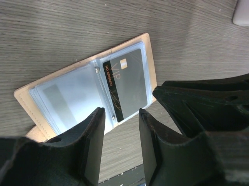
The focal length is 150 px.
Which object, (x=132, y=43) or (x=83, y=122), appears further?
(x=132, y=43)

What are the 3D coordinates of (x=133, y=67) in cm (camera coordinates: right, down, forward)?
(1.0, -3.4, 19.0)

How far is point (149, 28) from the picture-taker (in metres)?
0.190

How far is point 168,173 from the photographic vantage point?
0.061m

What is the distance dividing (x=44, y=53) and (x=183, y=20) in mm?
191

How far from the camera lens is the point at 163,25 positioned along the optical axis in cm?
20.1

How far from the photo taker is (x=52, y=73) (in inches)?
5.72

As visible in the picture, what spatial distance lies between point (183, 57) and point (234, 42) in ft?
0.572

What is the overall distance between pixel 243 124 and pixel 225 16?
24.0 centimetres

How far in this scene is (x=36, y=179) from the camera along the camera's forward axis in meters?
0.039

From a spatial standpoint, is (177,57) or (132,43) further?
(177,57)

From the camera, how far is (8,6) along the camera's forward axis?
112 mm

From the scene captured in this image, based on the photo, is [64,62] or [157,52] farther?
[157,52]

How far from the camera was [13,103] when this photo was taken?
13.6 cm

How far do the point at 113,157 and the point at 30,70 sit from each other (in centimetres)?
17.3

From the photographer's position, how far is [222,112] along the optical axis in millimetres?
134

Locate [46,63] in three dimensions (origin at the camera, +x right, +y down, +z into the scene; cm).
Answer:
(-7.2, -2.8, 13.9)
